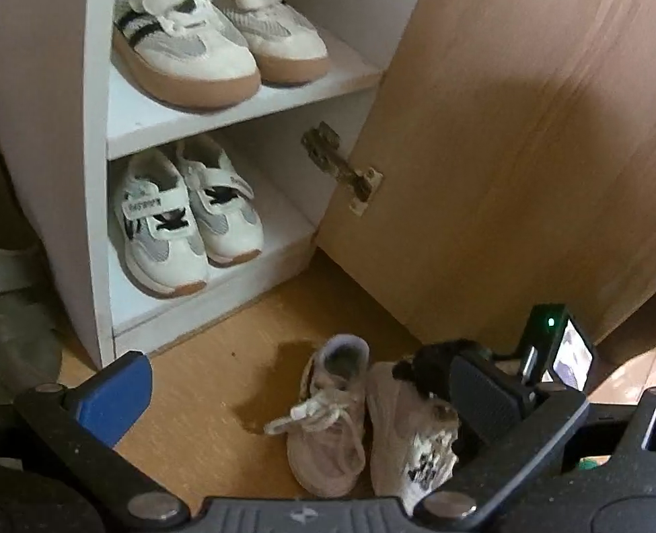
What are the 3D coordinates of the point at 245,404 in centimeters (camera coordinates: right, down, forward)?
(-8.8, 15.1, 53.1)

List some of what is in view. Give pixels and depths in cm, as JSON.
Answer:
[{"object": "bottom shelf", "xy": [272, 230], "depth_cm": 57.0}, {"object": "open door", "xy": [609, 58], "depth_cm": 29.9}]

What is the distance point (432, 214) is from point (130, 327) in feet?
1.021

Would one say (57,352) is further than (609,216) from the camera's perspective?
Yes

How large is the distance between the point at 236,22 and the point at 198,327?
34.4cm

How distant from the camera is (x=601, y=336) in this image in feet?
1.334

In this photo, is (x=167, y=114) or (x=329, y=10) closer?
(x=167, y=114)

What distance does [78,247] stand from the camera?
0.351 m

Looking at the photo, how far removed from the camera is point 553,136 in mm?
360

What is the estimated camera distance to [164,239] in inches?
17.97

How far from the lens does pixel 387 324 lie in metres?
0.657

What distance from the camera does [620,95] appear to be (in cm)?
30.7

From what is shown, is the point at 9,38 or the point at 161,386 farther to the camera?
the point at 161,386

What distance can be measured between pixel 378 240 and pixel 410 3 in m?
0.251

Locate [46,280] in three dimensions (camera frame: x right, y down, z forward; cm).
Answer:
(-28.6, 1.7, 45.8)

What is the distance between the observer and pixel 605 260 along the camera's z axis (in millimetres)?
375

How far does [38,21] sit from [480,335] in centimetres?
48.0

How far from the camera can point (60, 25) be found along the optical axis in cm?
22.7
